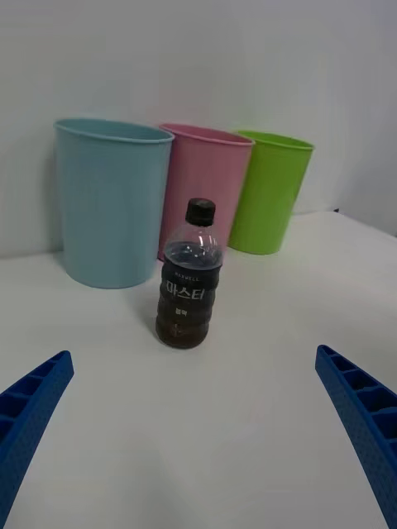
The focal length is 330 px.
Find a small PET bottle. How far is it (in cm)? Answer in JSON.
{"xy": [190, 277], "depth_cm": 35.3}
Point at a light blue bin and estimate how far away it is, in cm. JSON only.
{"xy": [110, 200], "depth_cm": 43.1}
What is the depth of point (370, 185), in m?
1.125
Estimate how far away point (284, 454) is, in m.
0.292
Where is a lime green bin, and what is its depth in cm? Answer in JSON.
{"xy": [270, 192], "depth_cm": 62.0}
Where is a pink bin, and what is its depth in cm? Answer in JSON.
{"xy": [204, 183], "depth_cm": 51.4}
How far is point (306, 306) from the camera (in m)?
0.536
